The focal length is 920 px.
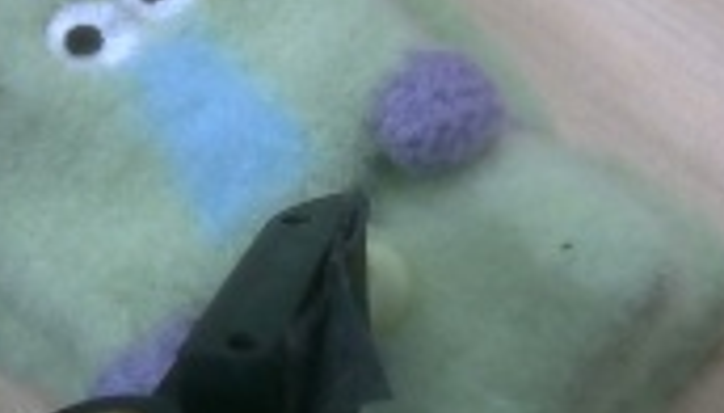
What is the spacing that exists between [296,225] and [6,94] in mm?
53

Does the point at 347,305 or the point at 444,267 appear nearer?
the point at 347,305

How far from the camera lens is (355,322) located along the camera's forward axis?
84mm

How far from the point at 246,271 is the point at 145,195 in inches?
1.63

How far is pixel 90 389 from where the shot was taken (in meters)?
0.110

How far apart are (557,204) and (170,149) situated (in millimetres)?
48

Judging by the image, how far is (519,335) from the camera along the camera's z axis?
0.112 metres

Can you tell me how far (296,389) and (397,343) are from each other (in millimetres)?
48

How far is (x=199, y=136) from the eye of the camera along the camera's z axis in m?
0.116

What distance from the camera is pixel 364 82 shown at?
11.3 cm

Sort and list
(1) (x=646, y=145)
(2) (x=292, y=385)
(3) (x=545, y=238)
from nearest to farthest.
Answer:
(2) (x=292, y=385), (3) (x=545, y=238), (1) (x=646, y=145)

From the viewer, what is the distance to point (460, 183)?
11.3cm

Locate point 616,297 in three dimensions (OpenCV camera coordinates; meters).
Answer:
(0.031, 0.011, 0.109)

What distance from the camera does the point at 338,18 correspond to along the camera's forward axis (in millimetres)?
117

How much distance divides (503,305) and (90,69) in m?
0.060

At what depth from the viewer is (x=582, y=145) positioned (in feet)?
0.475

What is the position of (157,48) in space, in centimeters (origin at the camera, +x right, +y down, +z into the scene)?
(-2.5, -2.0, 12.0)

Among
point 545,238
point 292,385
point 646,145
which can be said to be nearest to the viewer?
point 292,385

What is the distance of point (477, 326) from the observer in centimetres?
11.4

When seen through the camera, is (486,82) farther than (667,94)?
No

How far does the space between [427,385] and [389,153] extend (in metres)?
0.030

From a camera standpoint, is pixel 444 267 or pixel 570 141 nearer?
pixel 444 267

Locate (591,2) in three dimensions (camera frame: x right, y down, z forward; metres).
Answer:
(0.039, -0.035, 0.152)
